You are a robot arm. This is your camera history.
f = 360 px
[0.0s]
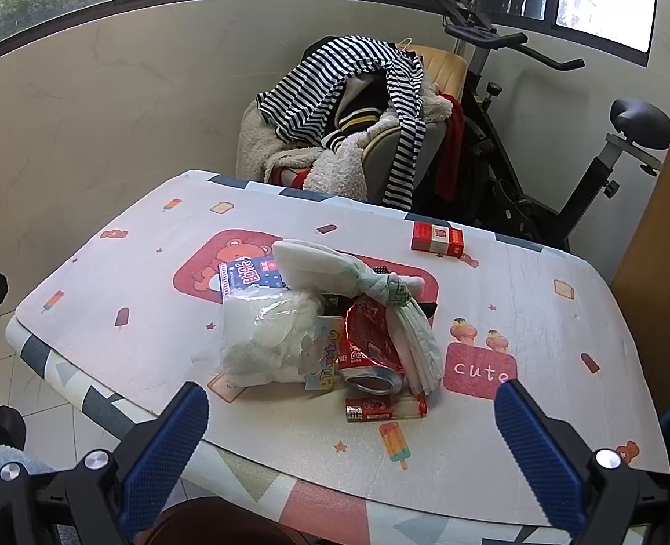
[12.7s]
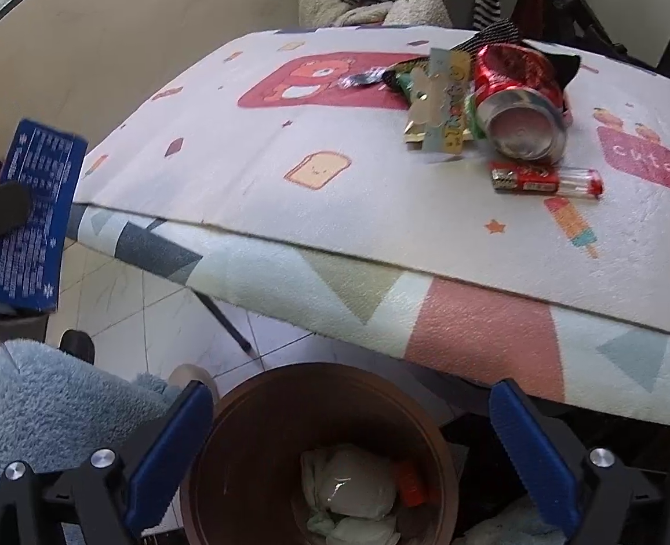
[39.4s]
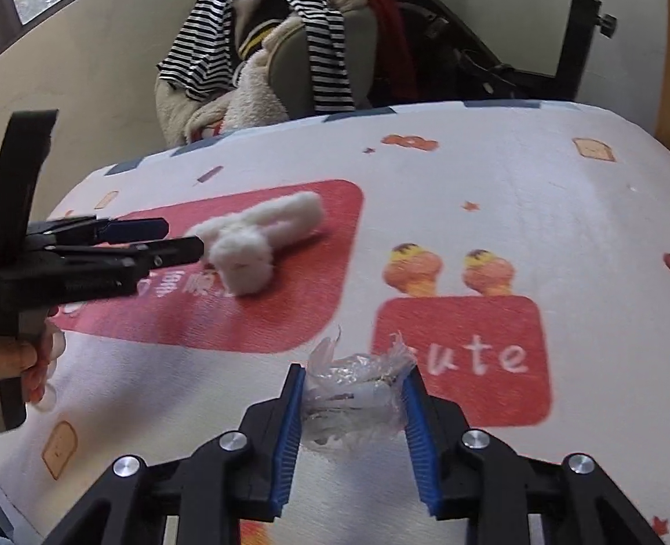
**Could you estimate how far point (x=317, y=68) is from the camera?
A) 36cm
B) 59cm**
B) 59cm

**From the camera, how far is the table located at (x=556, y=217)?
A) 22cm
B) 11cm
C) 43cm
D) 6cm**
A) 22cm

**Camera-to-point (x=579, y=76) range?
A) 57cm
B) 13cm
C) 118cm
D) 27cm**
A) 57cm

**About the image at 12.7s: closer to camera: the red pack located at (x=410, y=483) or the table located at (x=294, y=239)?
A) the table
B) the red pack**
A) the table

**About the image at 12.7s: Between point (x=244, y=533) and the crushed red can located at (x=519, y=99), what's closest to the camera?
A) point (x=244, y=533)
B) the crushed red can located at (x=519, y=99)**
B) the crushed red can located at (x=519, y=99)

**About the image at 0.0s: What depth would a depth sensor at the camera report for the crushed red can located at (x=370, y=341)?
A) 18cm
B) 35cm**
B) 35cm

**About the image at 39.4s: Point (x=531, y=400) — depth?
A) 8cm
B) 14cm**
B) 14cm

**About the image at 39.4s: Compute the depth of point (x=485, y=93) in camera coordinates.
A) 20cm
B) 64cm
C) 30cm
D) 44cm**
B) 64cm

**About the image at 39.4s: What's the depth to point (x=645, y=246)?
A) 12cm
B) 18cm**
B) 18cm

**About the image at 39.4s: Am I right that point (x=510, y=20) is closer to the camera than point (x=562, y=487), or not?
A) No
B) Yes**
A) No

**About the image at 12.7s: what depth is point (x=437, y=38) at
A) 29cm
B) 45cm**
B) 45cm

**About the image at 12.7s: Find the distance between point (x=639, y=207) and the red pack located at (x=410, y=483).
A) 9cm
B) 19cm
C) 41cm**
C) 41cm

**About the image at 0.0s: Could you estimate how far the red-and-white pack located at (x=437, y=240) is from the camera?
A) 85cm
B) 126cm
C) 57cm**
C) 57cm

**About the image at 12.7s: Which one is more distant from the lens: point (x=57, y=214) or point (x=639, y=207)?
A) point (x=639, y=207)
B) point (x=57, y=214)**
A) point (x=639, y=207)

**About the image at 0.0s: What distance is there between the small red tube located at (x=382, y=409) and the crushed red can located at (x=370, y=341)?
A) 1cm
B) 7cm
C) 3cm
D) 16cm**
B) 7cm

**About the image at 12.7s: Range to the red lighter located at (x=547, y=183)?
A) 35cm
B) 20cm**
B) 20cm

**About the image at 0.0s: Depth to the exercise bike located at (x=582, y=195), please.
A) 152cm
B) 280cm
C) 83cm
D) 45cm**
C) 83cm

